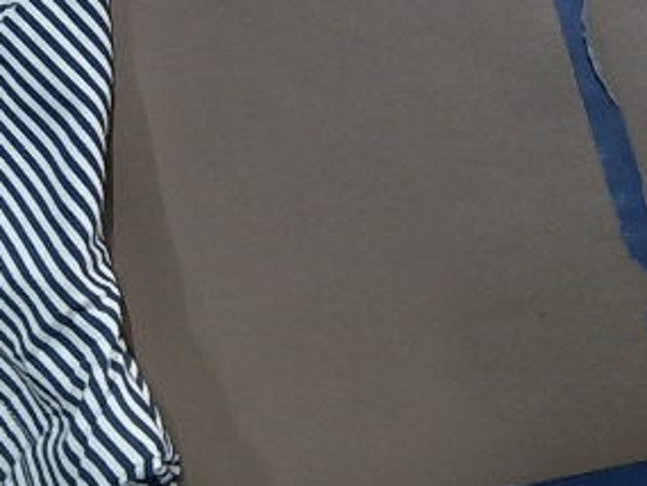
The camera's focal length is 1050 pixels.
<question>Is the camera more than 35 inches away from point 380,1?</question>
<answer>no</answer>
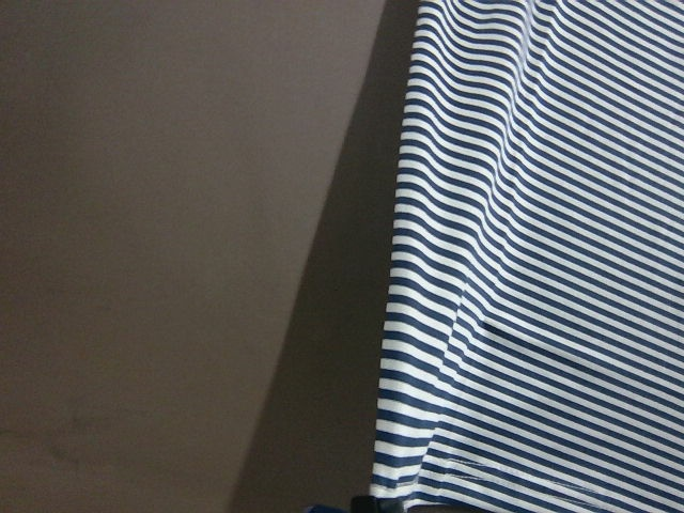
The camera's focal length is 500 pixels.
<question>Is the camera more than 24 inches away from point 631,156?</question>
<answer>no</answer>
